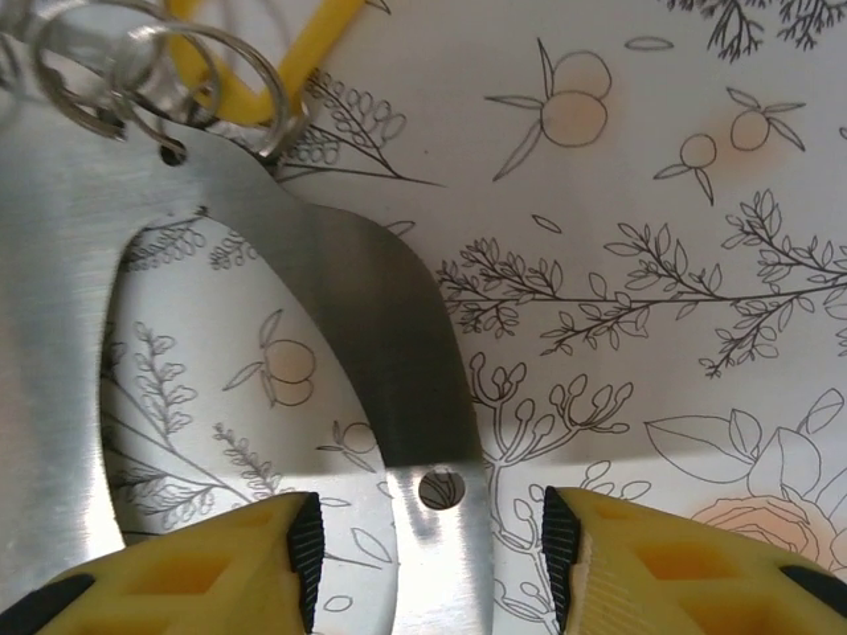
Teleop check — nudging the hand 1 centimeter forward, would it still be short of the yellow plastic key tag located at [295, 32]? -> Yes
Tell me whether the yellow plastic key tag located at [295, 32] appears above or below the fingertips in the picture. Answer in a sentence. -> In the picture, the yellow plastic key tag located at [295, 32] is above the fingertips.
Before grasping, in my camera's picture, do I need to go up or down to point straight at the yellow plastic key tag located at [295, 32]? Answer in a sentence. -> In the gripper's camera frame, the direction toward the yellow plastic key tag located at [295, 32] is up.
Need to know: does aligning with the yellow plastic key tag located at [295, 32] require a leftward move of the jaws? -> Yes
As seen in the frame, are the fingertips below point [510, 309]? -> Yes.
